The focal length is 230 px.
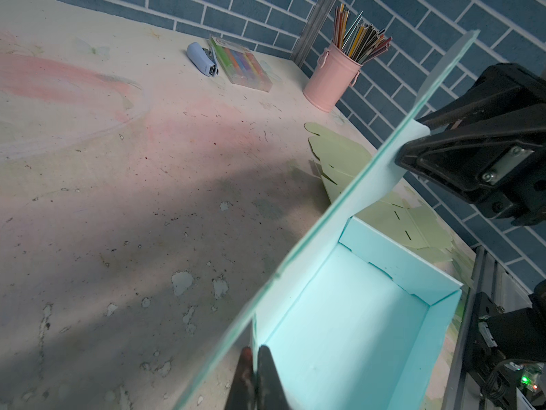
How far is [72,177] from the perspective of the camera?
0.663 feet

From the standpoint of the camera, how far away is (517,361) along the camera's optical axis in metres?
0.336

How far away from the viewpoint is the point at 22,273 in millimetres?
143

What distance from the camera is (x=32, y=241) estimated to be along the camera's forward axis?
157 millimetres

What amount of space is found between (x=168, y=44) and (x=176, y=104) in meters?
0.176

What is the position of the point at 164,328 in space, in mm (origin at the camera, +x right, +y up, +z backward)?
(-85, -90, -167)

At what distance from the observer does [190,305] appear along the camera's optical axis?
0.187 m

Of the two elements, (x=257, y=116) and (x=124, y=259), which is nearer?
(x=124, y=259)

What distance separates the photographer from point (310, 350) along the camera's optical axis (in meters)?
0.201

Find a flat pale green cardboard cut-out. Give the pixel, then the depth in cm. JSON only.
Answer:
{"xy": [343, 156], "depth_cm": 52.3}

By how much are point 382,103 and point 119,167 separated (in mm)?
702

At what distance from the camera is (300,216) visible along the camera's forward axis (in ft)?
1.088

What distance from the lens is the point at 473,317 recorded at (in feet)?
1.284

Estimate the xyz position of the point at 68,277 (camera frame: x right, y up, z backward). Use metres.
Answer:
(-0.152, -0.050, -0.155)

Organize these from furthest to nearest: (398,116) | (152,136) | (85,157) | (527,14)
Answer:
(398,116), (527,14), (152,136), (85,157)

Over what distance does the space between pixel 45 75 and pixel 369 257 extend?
0.418 metres

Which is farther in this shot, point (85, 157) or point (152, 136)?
point (152, 136)

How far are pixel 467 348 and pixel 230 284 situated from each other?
361 millimetres
